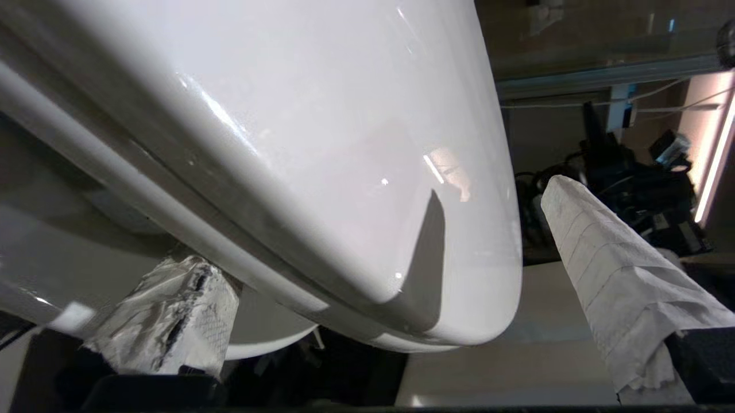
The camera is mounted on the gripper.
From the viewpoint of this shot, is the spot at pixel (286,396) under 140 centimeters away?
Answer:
Yep
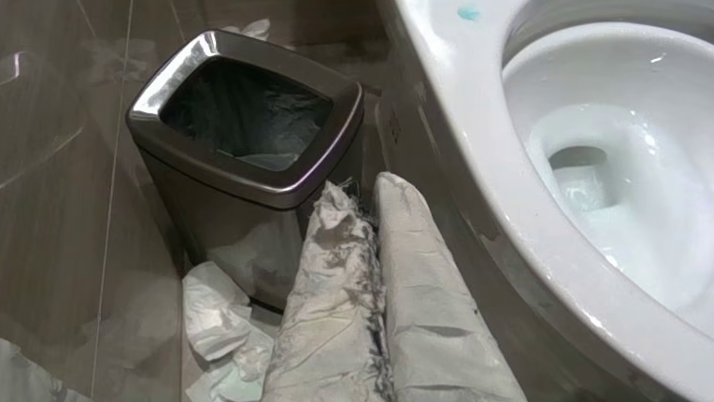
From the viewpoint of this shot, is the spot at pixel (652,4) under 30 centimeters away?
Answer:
Nope
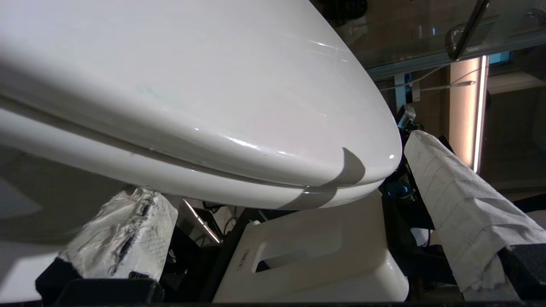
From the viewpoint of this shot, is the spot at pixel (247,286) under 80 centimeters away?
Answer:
Yep
